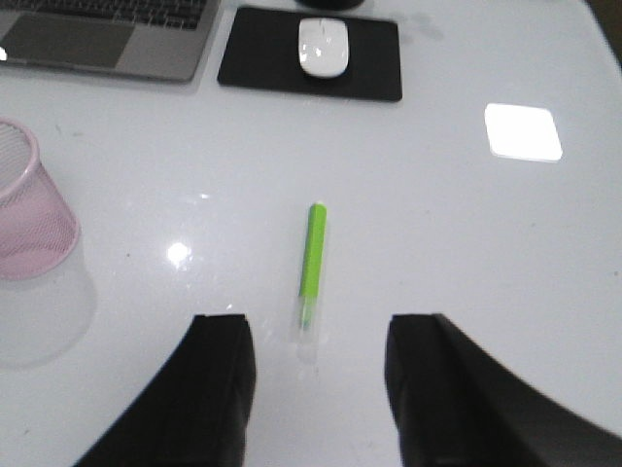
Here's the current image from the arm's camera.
Prompt: Which is at a greater distance from the camera, the surface at (43, 36) or the green marker at (311, 264)?
Response: surface at (43, 36)

Prompt: Which is at a greater distance from the camera, the surface at (344, 435) or the surface at (514, 199)?
Response: surface at (514, 199)

Prompt: Which is at a greater distance from the camera, the surface at (382, 330) or the surface at (202, 444)?
Response: surface at (382, 330)

Prompt: Along the viewing direction, how far away is the surface at (262, 303), in cm? No need to be exact. Leave out the unit.
Response: 39

Prompt: How far off is the surface at (161, 197) from whoever took this picture, in cm? No need to be exact. Leave out the unit.
Response: 44

